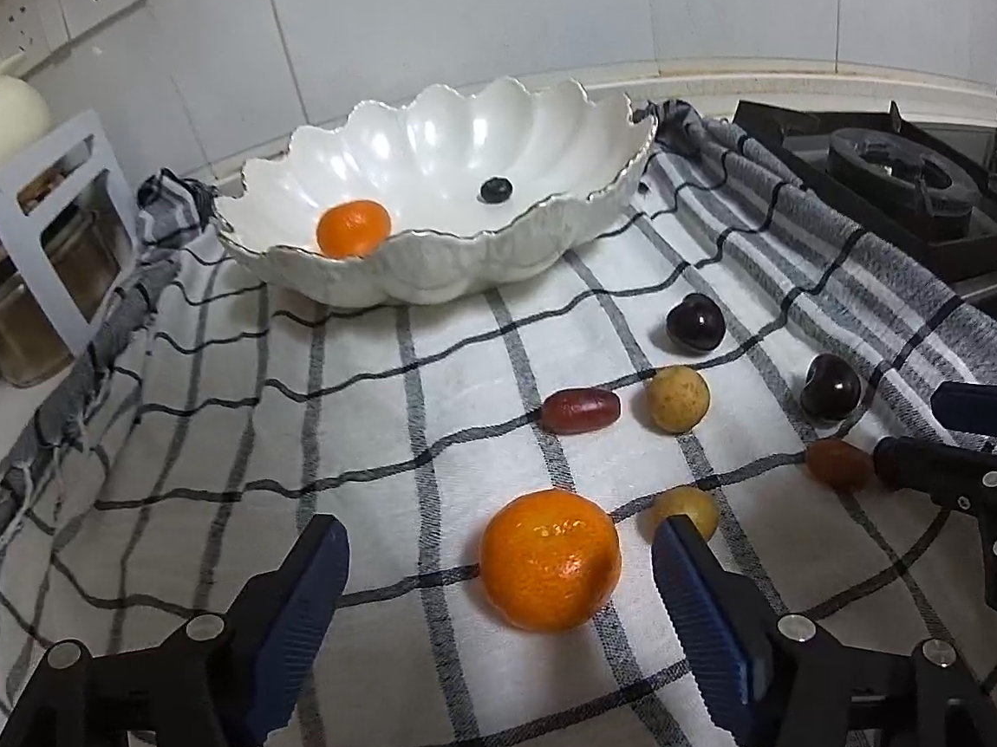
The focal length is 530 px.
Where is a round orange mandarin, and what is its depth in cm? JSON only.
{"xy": [550, 558], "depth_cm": 14.5}
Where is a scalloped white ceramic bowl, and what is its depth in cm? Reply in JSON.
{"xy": [550, 140], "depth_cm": 38.3}
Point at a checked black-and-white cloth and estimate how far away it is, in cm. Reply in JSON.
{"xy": [367, 671], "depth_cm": 15.5}
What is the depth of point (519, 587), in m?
0.144
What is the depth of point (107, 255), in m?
0.366
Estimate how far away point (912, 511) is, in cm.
15.8
